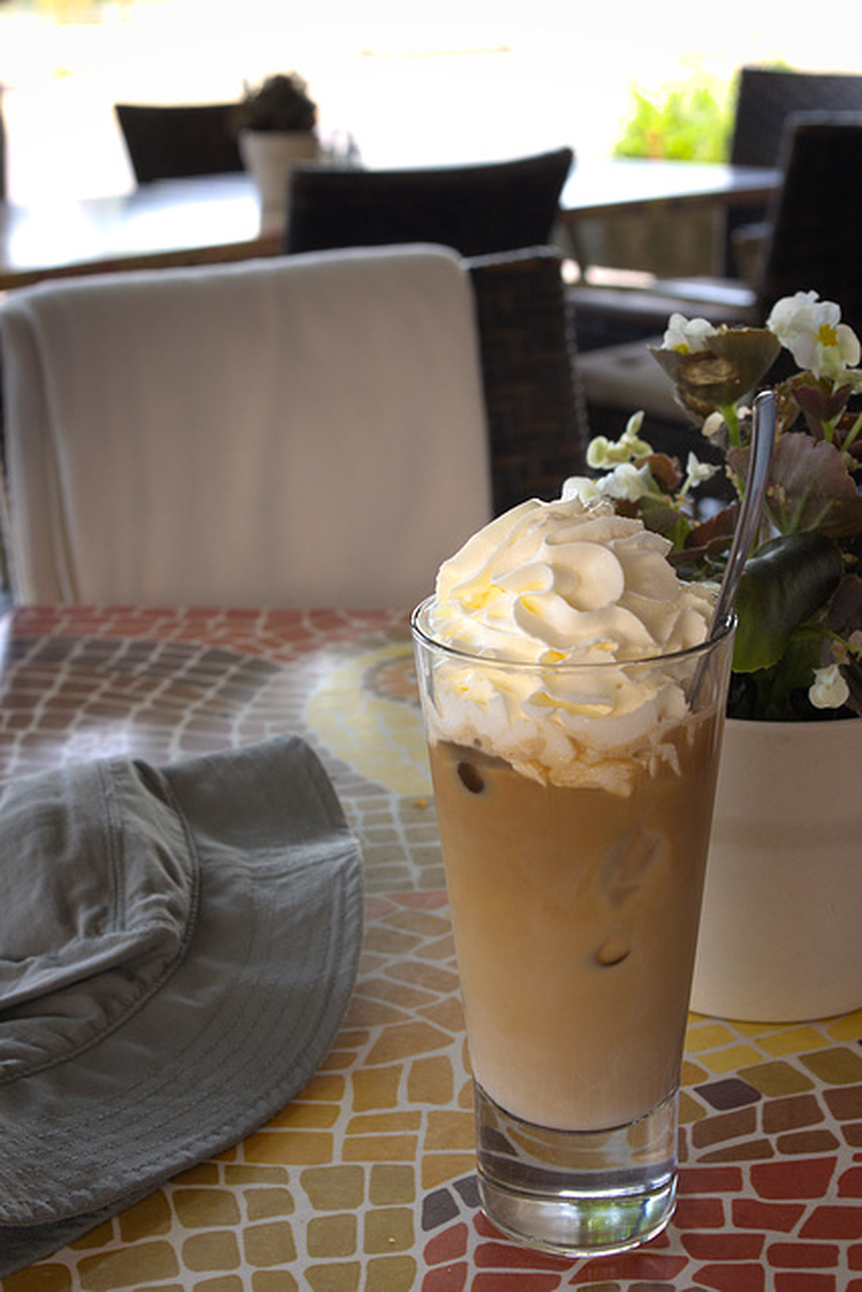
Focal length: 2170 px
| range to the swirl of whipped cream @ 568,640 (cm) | 55.9 |
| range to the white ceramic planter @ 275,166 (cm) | 253.8 |
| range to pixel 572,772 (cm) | 55.4 |
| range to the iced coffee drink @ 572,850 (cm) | 56.3 |
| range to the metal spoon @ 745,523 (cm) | 56.7 |
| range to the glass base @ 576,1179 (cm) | 58.8 |
